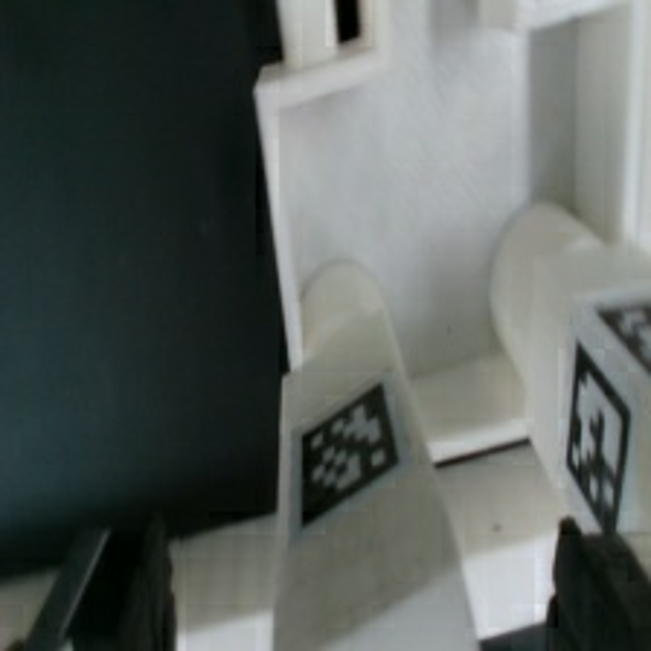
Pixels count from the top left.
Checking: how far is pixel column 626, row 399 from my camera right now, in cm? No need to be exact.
10
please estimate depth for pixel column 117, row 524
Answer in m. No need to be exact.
0.17
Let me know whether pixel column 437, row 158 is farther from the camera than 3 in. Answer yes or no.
Yes.
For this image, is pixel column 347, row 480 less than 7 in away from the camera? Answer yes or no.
Yes.
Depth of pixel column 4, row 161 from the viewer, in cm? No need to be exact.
14
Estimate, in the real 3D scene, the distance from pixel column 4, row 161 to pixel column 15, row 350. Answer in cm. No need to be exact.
4
